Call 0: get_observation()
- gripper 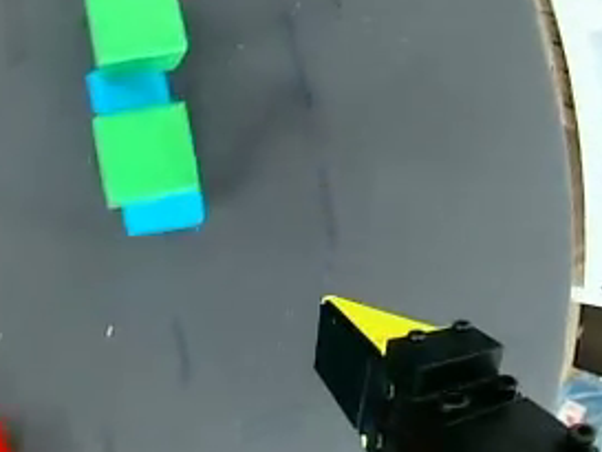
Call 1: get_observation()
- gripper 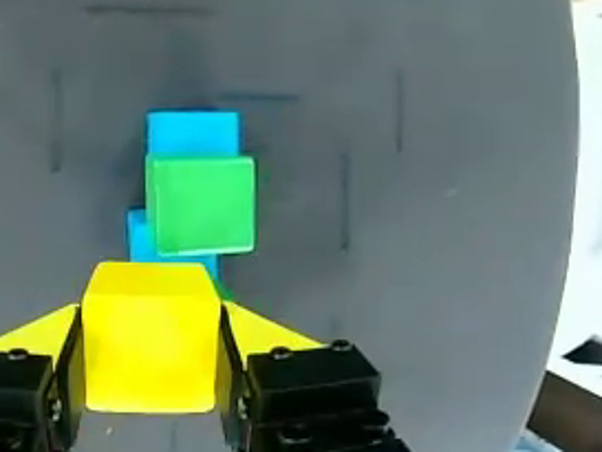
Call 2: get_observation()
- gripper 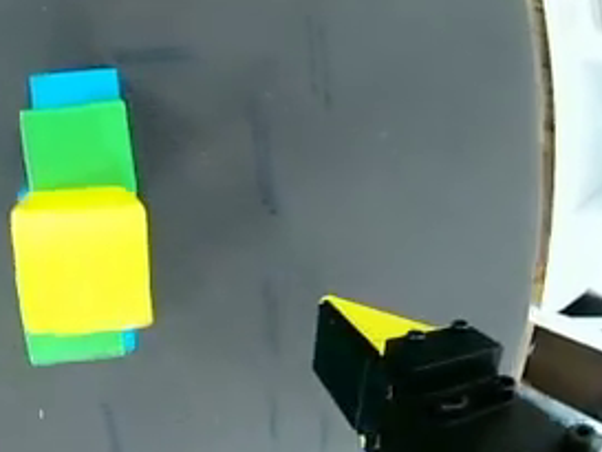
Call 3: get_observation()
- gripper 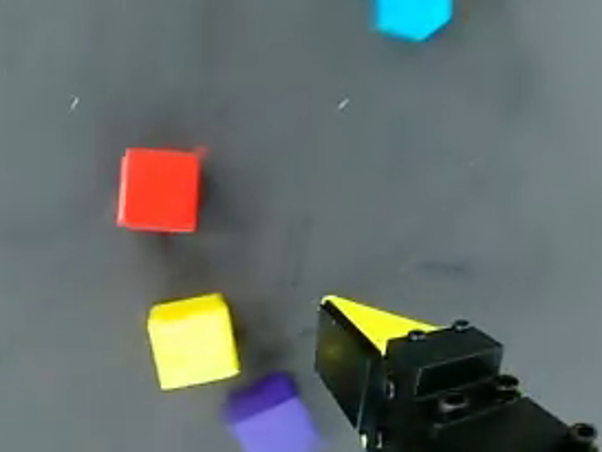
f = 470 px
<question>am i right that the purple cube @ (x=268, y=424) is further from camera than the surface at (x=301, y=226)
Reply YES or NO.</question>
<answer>NO</answer>
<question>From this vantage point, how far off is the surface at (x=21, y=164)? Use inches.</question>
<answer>About 7 inches.</answer>
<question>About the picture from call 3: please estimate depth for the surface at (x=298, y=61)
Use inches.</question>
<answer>9 inches or so.</answer>
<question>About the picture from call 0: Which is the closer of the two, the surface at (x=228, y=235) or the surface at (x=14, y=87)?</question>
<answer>The nearer one is the surface at (x=14, y=87).</answer>
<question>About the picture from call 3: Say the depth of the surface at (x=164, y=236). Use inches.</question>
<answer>I'd say 8 inches.</answer>
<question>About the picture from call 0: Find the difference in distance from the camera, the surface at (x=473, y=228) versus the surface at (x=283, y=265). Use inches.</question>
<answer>About 2 inches further away.</answer>
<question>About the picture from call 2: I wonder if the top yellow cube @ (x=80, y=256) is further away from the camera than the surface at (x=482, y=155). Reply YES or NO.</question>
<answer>NO</answer>
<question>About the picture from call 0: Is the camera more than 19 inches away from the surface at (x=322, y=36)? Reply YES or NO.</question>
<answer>NO</answer>
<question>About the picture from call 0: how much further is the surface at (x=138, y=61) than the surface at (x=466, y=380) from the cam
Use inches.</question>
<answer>The gap is 2 inches.</answer>
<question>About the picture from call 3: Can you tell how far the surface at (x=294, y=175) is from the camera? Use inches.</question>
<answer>Roughly 9 inches from the viewpoint.</answer>
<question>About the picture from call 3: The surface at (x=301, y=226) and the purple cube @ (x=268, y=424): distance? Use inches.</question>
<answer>Best guess: 4 inches.</answer>
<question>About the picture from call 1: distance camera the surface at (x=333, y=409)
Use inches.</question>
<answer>Depth: 3 inches.</answer>
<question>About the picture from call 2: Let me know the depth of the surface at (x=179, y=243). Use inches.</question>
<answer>The surface at (x=179, y=243) sits about 8 inches away.</answer>
